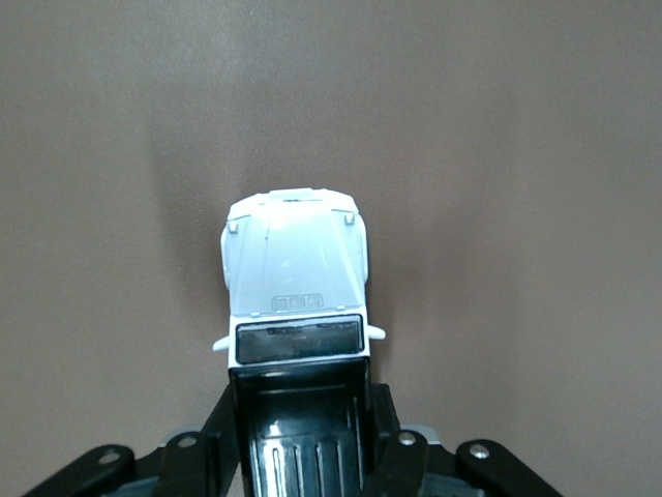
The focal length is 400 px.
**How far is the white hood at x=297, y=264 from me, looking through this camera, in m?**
About 0.133 m.

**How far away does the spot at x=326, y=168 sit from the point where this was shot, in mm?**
About 159 mm.

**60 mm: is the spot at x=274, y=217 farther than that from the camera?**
Yep.

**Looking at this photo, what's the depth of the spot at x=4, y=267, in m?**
About 0.158 m.

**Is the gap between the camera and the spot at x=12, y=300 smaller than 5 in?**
Nope.

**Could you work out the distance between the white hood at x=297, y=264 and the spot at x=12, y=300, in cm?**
About 12.1 cm.

